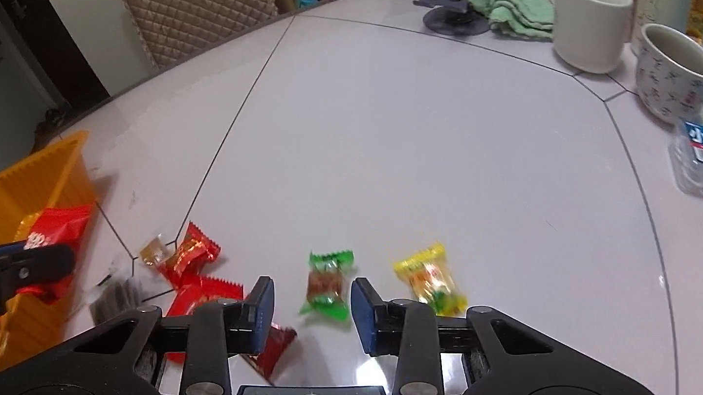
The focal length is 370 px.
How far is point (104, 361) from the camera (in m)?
0.060
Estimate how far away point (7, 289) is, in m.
0.119
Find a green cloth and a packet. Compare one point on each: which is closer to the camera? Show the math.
Green cloth: pixel (522, 13), depth ~ 31.9 cm
Packet: pixel (326, 278), depth ~ 21.2 cm
Compare the depths: 21.2 < 31.9
Answer: packet
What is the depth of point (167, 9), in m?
0.928
